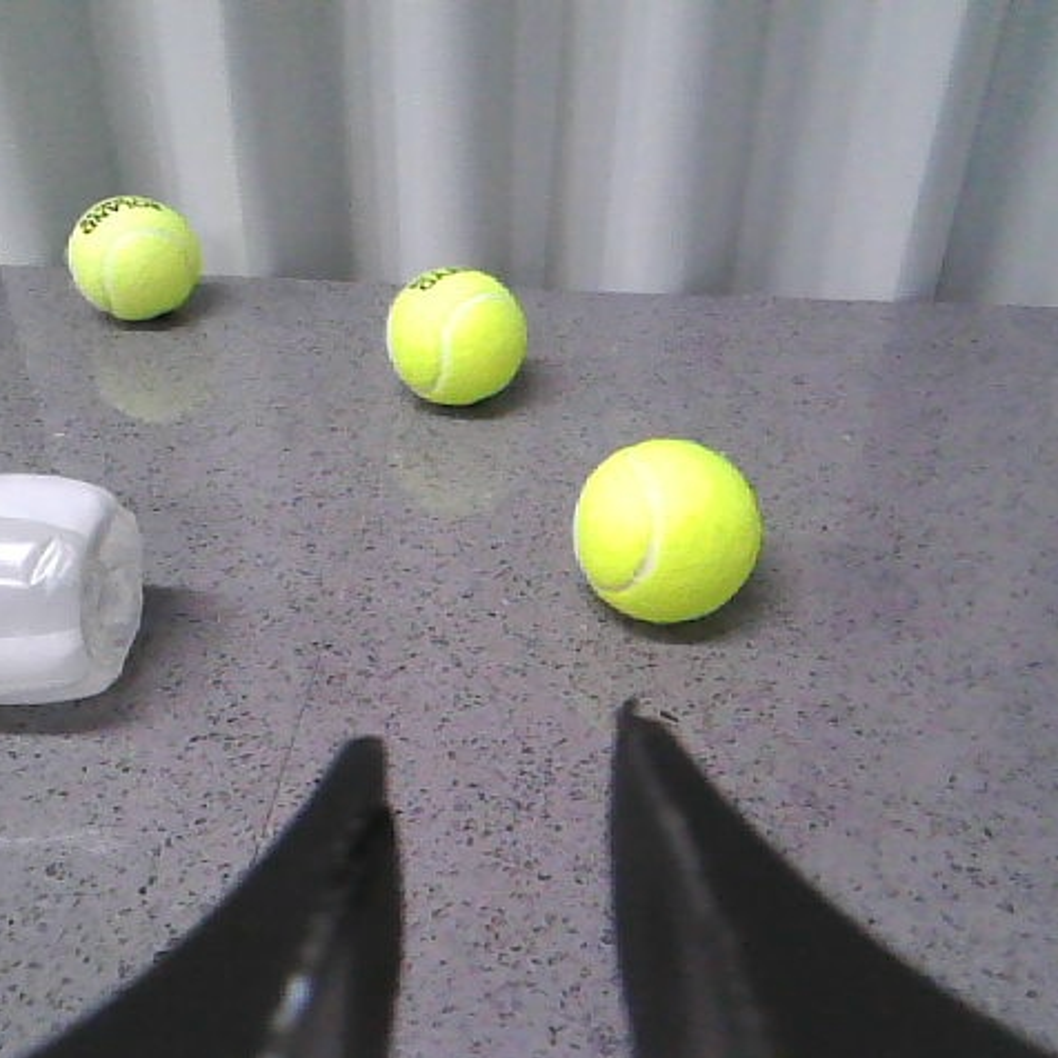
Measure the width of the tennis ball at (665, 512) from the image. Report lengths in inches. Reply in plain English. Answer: The estimated width of the tennis ball at (665, 512) is 2.6in.
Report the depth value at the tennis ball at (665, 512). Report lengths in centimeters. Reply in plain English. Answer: The camera is separated from the tennis ball at (665, 512) by 37.0cm.
